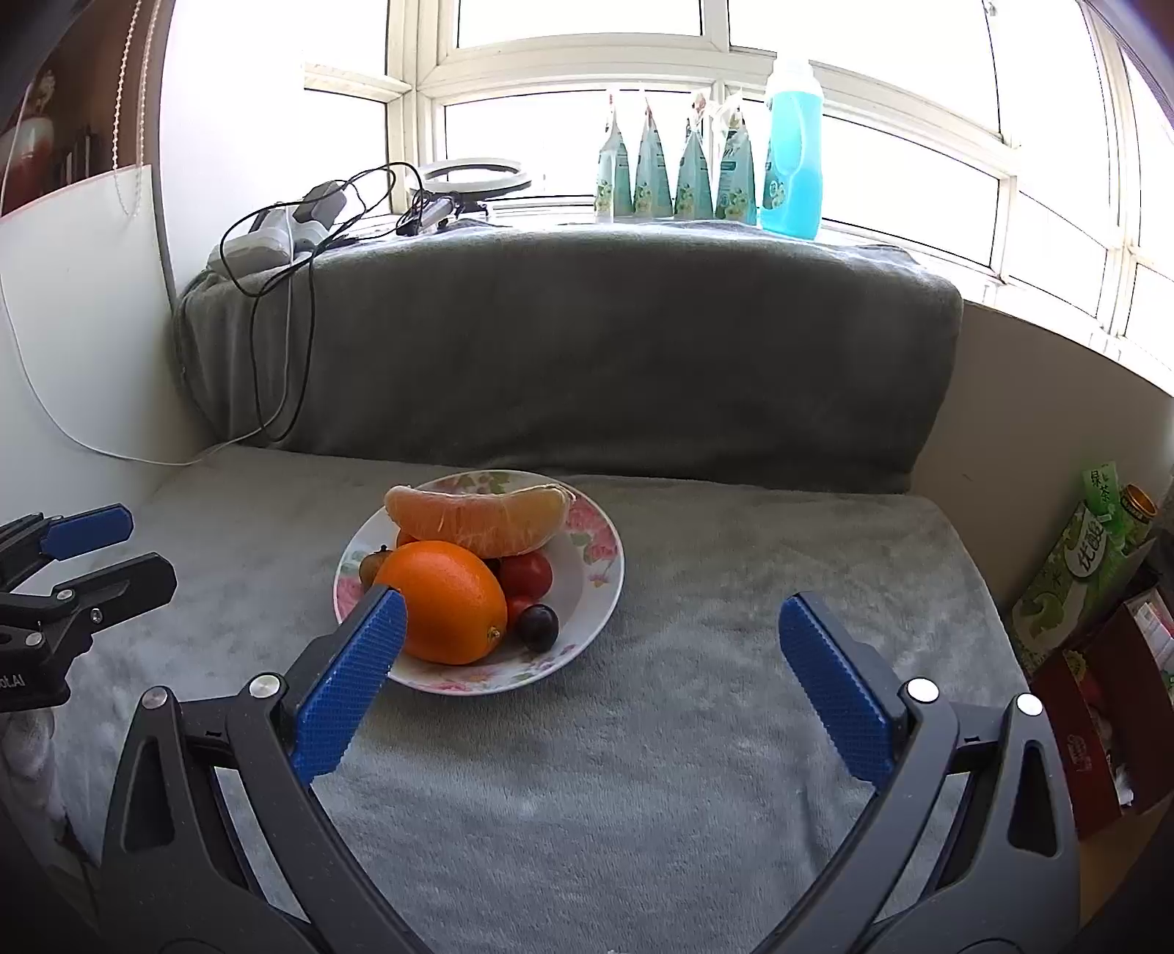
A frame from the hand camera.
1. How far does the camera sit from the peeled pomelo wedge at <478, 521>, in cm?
Its depth is about 25 cm.
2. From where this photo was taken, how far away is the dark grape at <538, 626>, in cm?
It's roughly 22 cm from the lens.
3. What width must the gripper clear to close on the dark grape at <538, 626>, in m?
About 0.02 m, judging by the image.
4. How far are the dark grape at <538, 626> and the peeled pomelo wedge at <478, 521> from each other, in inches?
About 3 in apart.
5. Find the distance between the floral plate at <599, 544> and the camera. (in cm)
Depth: 28 cm.
